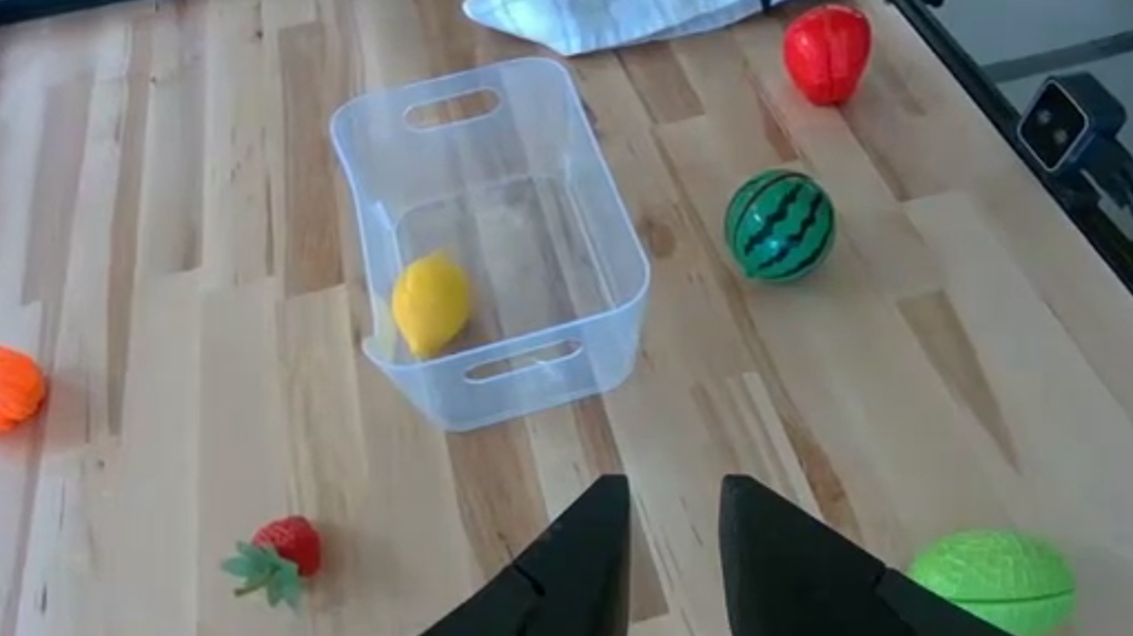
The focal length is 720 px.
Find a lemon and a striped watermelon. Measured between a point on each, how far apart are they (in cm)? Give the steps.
Lemon: pixel (426, 300), depth ~ 39.1 cm
Striped watermelon: pixel (781, 207), depth ~ 39.4 cm
Difference across the image ~ 20.1 cm
Depth difference = 39.4 - 39.1 = 0.3 cm
Total distance = sqrt(difference across the image**2 + depth difference**2) = sqrt(20.1**2 + 0.3**2) = 20.1 cm
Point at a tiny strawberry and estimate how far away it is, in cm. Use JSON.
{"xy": [278, 559], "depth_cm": 33.1}
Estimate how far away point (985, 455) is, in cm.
37.2
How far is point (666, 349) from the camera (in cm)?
41.3
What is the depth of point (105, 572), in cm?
36.2
